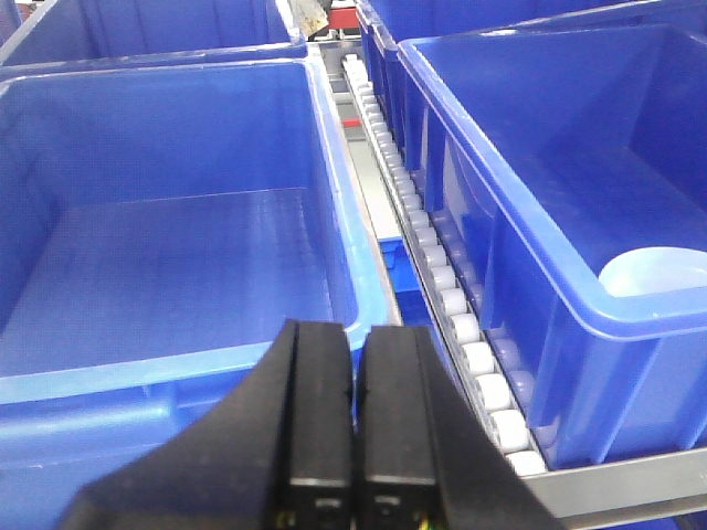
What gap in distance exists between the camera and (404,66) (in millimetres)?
594

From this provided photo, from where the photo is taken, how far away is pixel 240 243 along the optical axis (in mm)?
589

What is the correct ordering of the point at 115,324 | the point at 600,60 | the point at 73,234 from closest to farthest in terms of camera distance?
the point at 115,324, the point at 73,234, the point at 600,60

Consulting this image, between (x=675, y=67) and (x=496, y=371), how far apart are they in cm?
44.8

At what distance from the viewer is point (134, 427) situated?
257mm

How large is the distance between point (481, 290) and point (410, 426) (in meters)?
0.43

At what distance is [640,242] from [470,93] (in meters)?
0.26

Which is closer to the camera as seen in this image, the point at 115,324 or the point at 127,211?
the point at 115,324

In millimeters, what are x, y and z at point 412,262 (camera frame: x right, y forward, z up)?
(81, 612, -24)

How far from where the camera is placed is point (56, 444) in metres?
0.26

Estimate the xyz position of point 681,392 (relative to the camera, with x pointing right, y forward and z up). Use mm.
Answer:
(206, 333, -92)

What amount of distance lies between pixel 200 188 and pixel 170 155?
0.172 ft

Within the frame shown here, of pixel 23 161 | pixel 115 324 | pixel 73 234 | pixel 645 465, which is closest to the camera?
pixel 645 465

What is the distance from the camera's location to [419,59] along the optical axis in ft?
1.90

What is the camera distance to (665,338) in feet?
0.95

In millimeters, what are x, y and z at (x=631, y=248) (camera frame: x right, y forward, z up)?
(311, 588, -9)

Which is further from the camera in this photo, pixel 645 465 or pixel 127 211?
pixel 127 211

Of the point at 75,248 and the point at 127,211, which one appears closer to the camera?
the point at 75,248

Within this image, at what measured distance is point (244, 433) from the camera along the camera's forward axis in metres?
0.08

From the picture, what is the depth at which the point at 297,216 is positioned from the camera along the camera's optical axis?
62.1 centimetres

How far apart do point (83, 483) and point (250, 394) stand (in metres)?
0.24

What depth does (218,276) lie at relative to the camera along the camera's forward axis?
0.55 m

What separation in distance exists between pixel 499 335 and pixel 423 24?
68.5 centimetres
